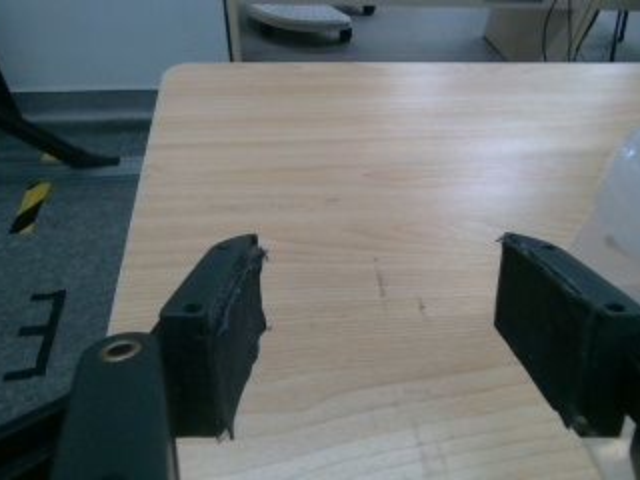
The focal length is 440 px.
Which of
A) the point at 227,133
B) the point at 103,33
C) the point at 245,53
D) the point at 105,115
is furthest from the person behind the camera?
the point at 245,53

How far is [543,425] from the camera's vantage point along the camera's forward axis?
20.3 cm

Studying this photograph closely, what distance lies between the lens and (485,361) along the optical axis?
22.5 cm

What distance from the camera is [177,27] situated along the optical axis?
1251 millimetres

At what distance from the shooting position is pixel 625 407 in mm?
70

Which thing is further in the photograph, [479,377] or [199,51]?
[199,51]

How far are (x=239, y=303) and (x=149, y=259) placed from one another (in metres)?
0.198

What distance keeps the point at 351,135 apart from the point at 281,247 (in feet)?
0.442

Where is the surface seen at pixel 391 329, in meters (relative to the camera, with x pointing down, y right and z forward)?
(0.048, 0.039, 0.235)

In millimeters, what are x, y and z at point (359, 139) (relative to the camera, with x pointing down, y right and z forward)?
(-83, 32, 354)

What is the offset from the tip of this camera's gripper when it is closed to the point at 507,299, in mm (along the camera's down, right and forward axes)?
(12, 29, -15)

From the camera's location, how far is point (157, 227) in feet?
0.912

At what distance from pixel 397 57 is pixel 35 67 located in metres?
1.265

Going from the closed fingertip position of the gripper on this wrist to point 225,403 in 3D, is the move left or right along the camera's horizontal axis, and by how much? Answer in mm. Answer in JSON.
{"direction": "left", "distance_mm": 30}

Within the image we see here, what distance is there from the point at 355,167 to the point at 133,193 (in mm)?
996

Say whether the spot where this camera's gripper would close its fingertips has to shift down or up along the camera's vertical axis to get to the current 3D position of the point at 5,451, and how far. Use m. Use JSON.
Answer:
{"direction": "down", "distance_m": 0.028}

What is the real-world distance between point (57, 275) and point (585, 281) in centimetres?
110.6

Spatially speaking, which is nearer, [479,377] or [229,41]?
[479,377]

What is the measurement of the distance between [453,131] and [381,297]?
0.192m

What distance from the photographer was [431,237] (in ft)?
0.932

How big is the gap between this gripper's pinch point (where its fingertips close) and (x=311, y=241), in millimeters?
166

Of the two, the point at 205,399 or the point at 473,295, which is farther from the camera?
the point at 473,295

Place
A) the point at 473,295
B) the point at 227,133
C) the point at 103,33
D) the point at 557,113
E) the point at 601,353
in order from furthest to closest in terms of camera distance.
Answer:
the point at 103,33 → the point at 557,113 → the point at 227,133 → the point at 473,295 → the point at 601,353

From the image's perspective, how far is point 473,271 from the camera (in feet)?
0.871

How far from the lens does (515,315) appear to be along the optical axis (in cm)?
9.4

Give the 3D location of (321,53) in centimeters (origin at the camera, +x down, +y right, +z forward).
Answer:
(-75.7, 0.5, 175.1)

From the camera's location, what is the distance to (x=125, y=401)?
56 mm
